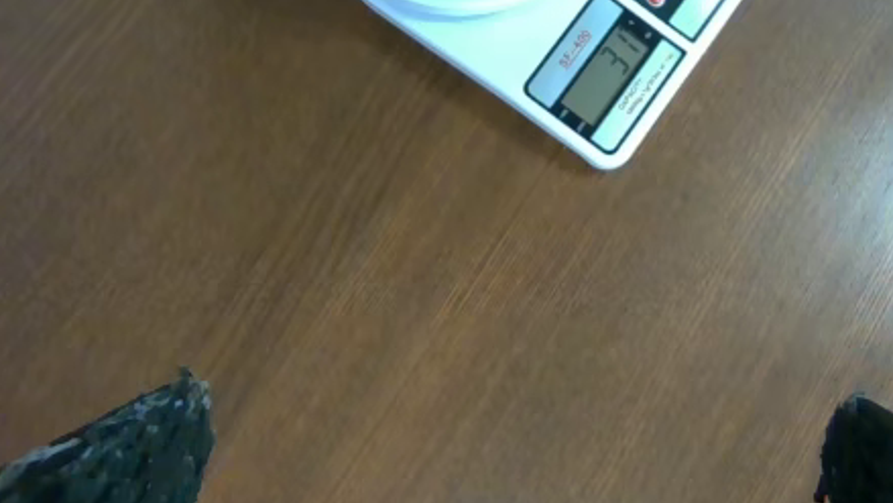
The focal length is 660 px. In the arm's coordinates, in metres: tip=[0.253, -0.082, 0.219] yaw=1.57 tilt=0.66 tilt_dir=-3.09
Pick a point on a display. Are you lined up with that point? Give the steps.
Display: at (615, 62)
Going straight down, the gripper lands at: (545, 360)
Gap right in the image: about 0.036 m
Gap up in the image: about 0.145 m
Image right, in the arm's axes = (cos(yaw), sin(yaw)) = (cos(1.57), sin(1.57)) = (0.001, 1.000)
Image up, in the arm's axes = (-sin(yaw), cos(yaw)) = (-1.000, 0.001)
Move = gap right * image right + gap up * image up = 0.036 * (0.001, 1.000) + 0.145 * (-1.000, 0.001) = (-0.145, 0.036) m
Target = tip + move = (0.253, -0.082) + (-0.145, 0.036) = (0.108, -0.046) m
Distance to move = sqrt((-0.145)^2 + 0.036^2) = 0.149 m
Lined up (within 0.02 m)? 0.149 >= 0.02, so no
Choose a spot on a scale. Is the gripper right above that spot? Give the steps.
Scale: at (574, 23)
Going straight down, the gripper lands at: (545, 360)
Gap right in the image: about 0.015 m
Gap up in the image: about 0.164 m
Image right, in the arm's axes = (cos(yaw), sin(yaw)) = (cos(1.57), sin(1.57)) = (0.001, 1.000)
Image up, in the arm's axes = (-sin(yaw), cos(yaw)) = (-1.000, 0.001)
Move = gap right * image right + gap up * image up = 0.015 * (0.001, 1.000) + 0.164 * (-1.000, 0.001) = (-0.164, 0.015) m
Target = tip + move = (0.253, -0.082) + (-0.164, 0.015) = (0.089, -0.067) m
Distance to move = sqrt((-0.164)^2 + 0.015^2) = 0.165 m
Lined up (within 0.02 m)? 0.165 >= 0.02, so no
